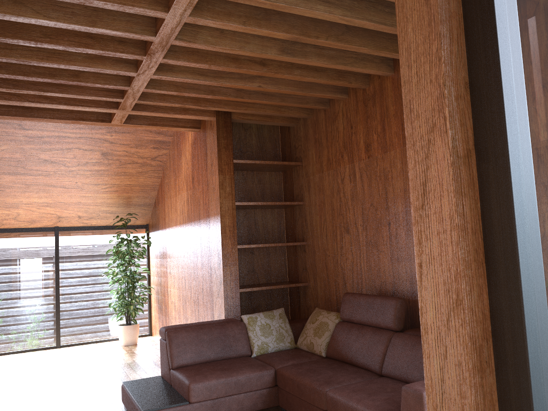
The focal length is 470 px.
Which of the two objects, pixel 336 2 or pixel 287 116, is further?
pixel 287 116

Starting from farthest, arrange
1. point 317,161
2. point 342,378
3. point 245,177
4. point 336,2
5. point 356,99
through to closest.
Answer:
point 245,177 → point 317,161 → point 356,99 → point 342,378 → point 336,2

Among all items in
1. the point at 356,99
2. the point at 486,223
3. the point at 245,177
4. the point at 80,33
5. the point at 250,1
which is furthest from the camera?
the point at 245,177

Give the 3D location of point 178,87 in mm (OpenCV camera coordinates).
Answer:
(-759, -886, 3484)

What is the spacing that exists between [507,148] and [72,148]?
206 inches

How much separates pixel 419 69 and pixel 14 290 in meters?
6.39

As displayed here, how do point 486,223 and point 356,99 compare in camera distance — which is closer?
point 486,223

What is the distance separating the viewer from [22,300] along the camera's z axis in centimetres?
597

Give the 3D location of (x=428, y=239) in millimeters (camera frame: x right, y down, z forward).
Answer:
(245, 52, 793)

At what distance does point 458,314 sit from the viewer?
737 mm

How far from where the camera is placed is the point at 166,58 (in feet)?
9.45

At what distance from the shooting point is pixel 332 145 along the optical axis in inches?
159

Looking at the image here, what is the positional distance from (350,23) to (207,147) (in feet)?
7.08

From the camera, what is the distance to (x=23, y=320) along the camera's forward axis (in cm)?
596

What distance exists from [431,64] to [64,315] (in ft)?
21.0

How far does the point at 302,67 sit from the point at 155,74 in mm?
996

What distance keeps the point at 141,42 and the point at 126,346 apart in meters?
4.28

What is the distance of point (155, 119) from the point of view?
14.3 ft

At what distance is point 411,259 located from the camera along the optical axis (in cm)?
320

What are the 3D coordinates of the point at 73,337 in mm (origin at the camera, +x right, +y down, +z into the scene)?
(-2718, 1693, 6194)

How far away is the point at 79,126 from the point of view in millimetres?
4975

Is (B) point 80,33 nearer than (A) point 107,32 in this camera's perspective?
No

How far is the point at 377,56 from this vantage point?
3.28 m
